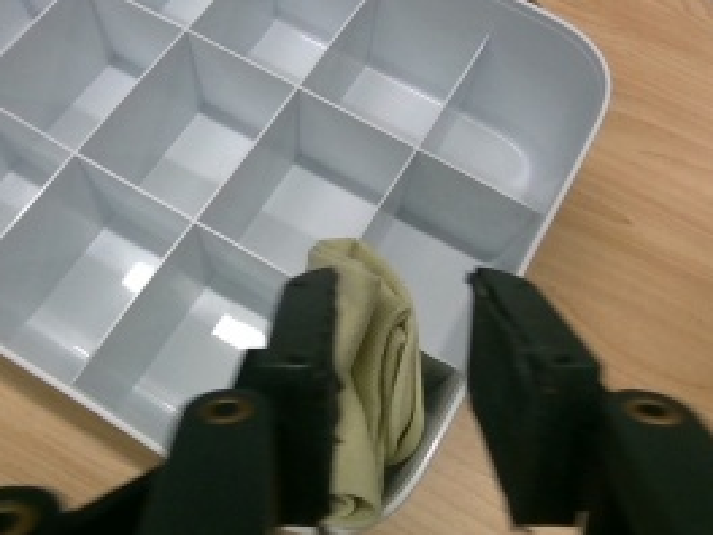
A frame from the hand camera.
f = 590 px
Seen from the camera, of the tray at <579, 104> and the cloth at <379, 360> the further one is the tray.
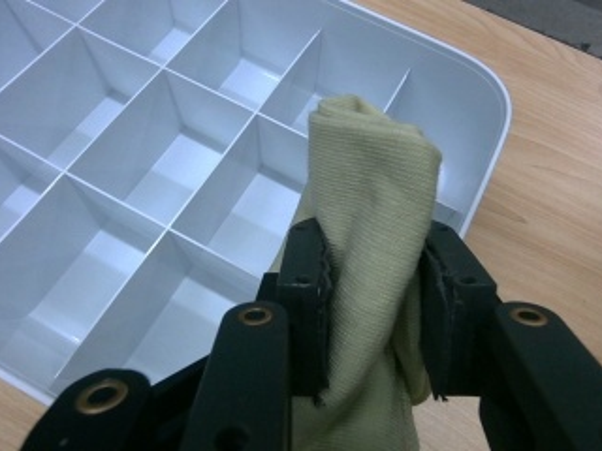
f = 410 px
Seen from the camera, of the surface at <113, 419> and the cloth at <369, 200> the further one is the cloth at <369, 200>.
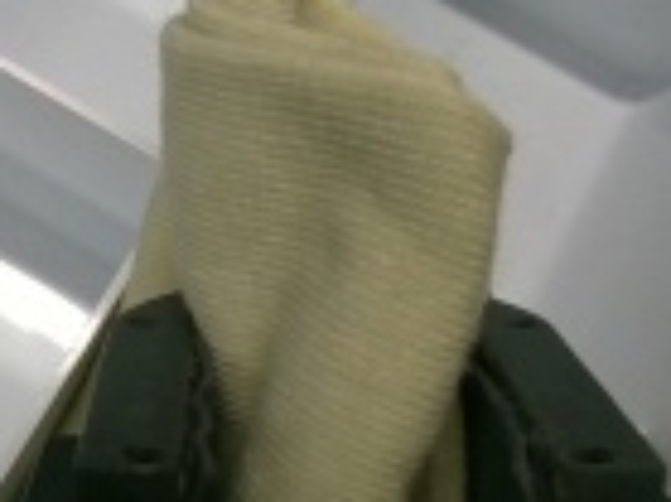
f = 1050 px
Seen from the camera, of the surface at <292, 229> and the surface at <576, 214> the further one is the surface at <576, 214>.
